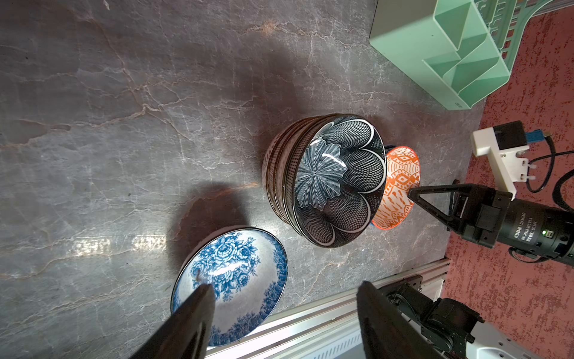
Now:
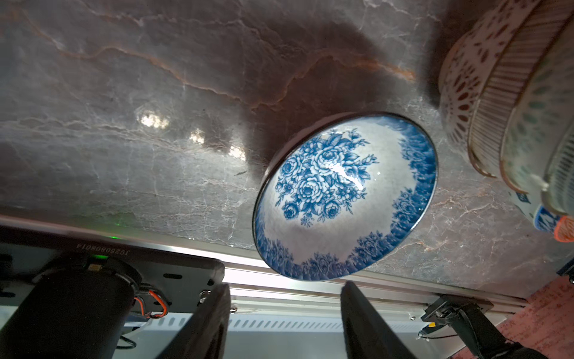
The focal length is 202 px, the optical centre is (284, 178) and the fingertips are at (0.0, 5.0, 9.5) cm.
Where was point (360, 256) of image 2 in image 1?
[267, 303]
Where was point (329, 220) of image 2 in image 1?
[244, 288]
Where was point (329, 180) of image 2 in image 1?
[233, 261]
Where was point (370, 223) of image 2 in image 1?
[268, 277]
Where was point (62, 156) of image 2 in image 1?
[20, 346]
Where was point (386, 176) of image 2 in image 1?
[263, 245]
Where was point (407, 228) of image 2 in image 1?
[284, 272]
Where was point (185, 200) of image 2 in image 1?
[130, 328]
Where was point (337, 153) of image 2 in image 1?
[229, 245]
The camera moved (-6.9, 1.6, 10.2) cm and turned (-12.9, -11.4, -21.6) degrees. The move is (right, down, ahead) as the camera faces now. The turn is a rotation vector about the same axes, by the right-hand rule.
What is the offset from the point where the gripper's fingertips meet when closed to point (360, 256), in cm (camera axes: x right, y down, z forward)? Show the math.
In image 1: (267, 303)
Lens distortion: small
Corrected for the turn = (267, 303) rotated by (12.9, 11.4, 21.6) degrees = (274, 241)
Disparity in x = 274 - 360 = -86 px
Pixels from centre = 274 - 284 = -10 px
Depth = (focal length × move right - pixels from centre × move ahead) / disparity = (202 × (-6.9) - (-10) × 10.2) / (-86) = (-1393.8 - (-102)) / (-86) = -1291.8 / (-86) = 15.0 cm
Right of the camera ≈ 5.6 cm
Down from the camera ≈ 5.4 cm
Offset = (right, down, depth) - fingertips = (5.6, 5.4, 15.0) - (0.0, 5.0, 9.5) = (5.6, 0.4, 5.5) cm
If I closed now, would that point be between the fingertips? no
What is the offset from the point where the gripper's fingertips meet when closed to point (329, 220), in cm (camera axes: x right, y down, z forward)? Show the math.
In image 1: (244, 288)
Lens distortion: small
Corrected for the turn = (244, 288) rotated by (12.9, 11.4, 21.6) degrees = (260, 221)
Disparity in x = 260 - 329 = -69 px
Pixels from centre = 260 - 284 = -24 px
Depth = (focal length × move right - pixels from centre × move ahead) / disparity = (202 × (-6.9) - (-24) × 10.2) / (-69) = (-1393.8 - (-244.8)) / (-69) = -1149 / (-69) = 16.7 cm
Right of the camera = (x - centre x) × depth / focal length = (329 - 284) × 16.7 / 202 = 3.7 cm
Down from the camera = (y - centre y) × depth / focal length = (220 - 178) × 16.7 / 202 = 3.5 cm
Offset = (right, down, depth) - fingertips = (3.7, 3.5, 16.7) - (0.0, 5.0, 9.5) = (3.7, -1.5, 7.2) cm
If I closed now, would that point be between the fingertips? no
